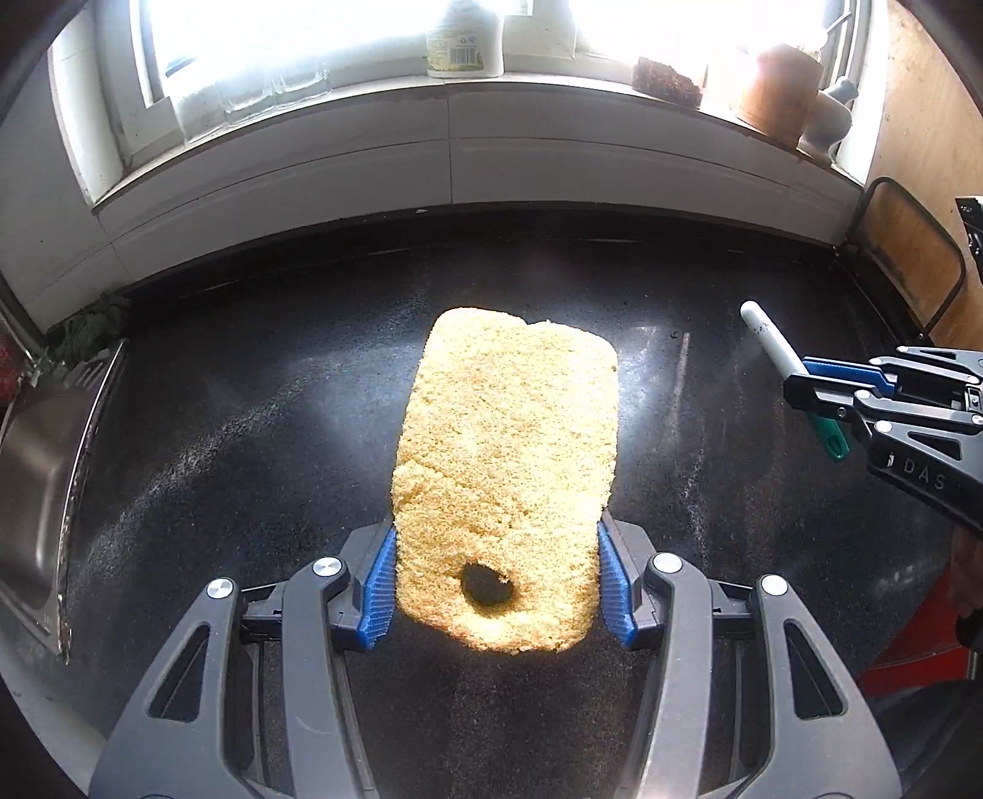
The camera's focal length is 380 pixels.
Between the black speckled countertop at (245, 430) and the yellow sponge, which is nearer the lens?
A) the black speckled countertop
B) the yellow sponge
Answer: B)
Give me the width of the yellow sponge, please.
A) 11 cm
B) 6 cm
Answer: B)
